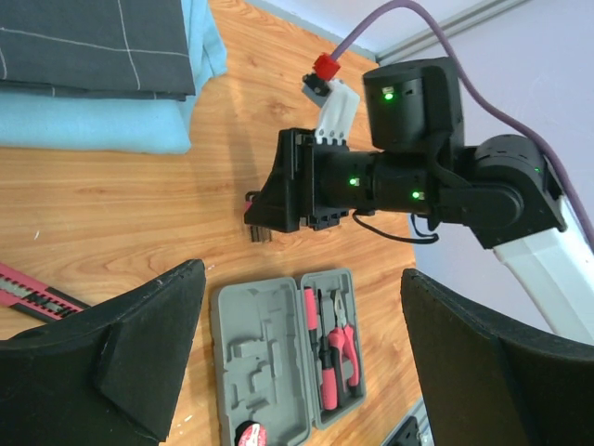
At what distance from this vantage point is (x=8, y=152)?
0.278m

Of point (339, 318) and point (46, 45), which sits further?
point (339, 318)

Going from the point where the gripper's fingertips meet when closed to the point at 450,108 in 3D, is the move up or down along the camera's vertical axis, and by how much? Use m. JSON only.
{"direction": "up", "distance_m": 0.105}

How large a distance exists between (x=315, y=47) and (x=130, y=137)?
1.358ft

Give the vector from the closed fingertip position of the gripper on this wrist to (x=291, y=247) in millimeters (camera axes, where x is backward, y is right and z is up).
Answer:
(-358, -14, -11)

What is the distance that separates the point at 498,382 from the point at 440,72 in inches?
9.28

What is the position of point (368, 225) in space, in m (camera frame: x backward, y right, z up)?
(-0.649, 0.118, 0.002)

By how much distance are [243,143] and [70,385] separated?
0.422 meters

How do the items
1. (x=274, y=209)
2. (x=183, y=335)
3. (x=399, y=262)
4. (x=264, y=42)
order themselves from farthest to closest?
1. (x=399, y=262)
2. (x=264, y=42)
3. (x=274, y=209)
4. (x=183, y=335)

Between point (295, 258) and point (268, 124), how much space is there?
191 mm

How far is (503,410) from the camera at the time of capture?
0.071 m

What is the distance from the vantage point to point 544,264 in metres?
0.281

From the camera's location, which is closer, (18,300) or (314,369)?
(18,300)

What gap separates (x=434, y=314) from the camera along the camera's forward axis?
108 millimetres

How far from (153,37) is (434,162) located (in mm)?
276

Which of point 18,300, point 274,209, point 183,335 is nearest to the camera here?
point 183,335

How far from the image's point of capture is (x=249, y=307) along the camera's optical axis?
42.8cm

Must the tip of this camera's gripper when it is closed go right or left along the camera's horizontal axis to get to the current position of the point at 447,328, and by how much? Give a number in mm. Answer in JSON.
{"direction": "right", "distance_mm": 40}

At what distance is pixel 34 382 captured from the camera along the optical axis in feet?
0.189

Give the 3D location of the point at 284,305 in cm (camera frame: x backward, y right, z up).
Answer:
(-46.9, -2.4, -10.2)

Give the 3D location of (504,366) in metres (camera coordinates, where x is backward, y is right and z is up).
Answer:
(-0.070, 0.040, -0.028)

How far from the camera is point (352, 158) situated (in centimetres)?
33.6

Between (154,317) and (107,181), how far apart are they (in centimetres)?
27.5

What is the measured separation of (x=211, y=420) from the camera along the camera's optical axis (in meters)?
0.375

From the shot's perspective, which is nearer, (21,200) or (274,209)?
(21,200)

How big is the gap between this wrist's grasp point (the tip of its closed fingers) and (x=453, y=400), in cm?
7.3

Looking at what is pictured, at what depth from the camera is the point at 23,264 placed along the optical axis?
0.902ft
